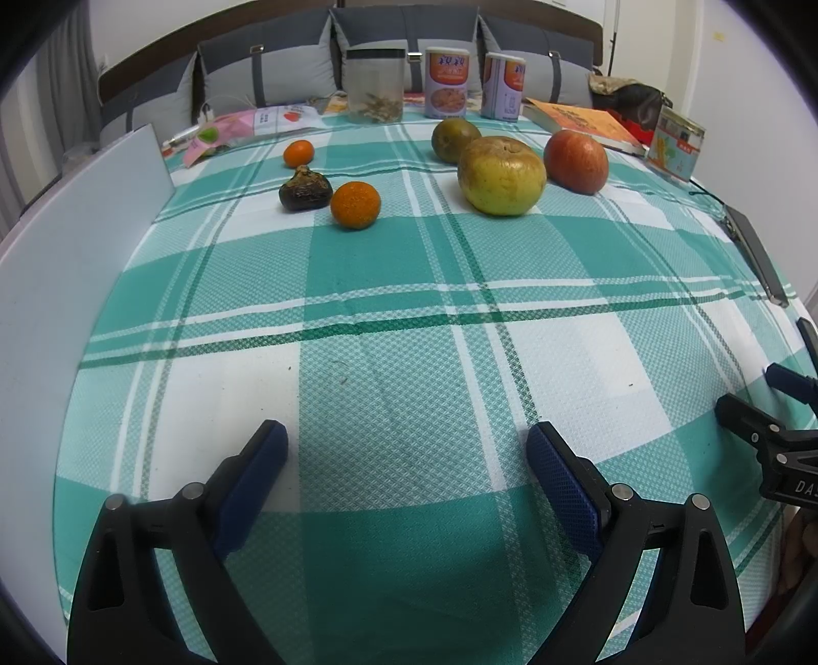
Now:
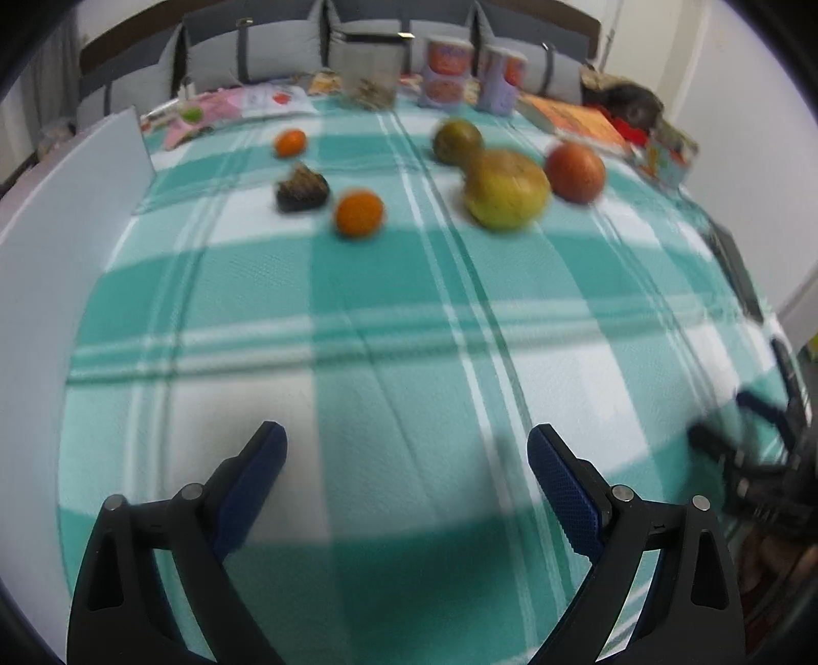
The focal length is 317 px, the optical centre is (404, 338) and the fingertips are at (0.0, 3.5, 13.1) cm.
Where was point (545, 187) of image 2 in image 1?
[541, 171]
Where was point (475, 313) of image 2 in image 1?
[471, 292]
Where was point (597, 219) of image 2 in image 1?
[604, 206]
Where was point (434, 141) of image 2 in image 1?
[433, 141]
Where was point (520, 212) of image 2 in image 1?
[516, 195]
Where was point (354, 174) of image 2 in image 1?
[357, 177]
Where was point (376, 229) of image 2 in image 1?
[374, 221]
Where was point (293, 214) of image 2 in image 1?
[297, 212]
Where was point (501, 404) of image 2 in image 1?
[496, 378]
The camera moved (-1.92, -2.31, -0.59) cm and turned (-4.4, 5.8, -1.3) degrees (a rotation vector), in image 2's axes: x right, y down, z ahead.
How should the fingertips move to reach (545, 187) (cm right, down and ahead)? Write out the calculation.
In image 1: (541, 171)
Lens distortion: too large to triangulate
Depth by eye: about 18.4 cm
Right of the camera: about 9.7 cm
Down from the camera: about -10.4 cm
Offset = (right, down, depth) - fingertips = (9.7, -10.4, 18.4) - (0.0, 3.5, 13.1) = (9.7, -13.9, 5.3) cm
Between the fingers? no
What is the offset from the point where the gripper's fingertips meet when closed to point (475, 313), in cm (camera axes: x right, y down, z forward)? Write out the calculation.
In image 1: (471, 292)
Lens distortion: small
Corrected for the turn = (471, 292) rotated by (4.4, -5.8, 1.3) degrees = (440, 269)
Shift in y = 269 - 313 = -44 px
Pixels from centre = 269 - 338 = -69 px
Depth = (focal length * move down - pixels from centre * move ahead) / shift = (317 * (-2.31) - (-69) * (-0.59)) / (-44) = (-732.27 - 40.71) / (-44) = -772.98 / (-44) = 17.6 cm
Right of the camera = (x - centre x) * depth / focal length = (475 - 404) * 17.6 / 317 = 3.9 cm
Down from the camera = (y - centre y) * depth / focal length = (313 - 338) * 17.6 / 317 = -1.4 cm
Offset = (right, down, depth) - fingertips = (3.9, -1.4, 17.6) - (0.0, 3.5, 13.1) = (3.9, -4.9, 4.5) cm
Between the fingers? no
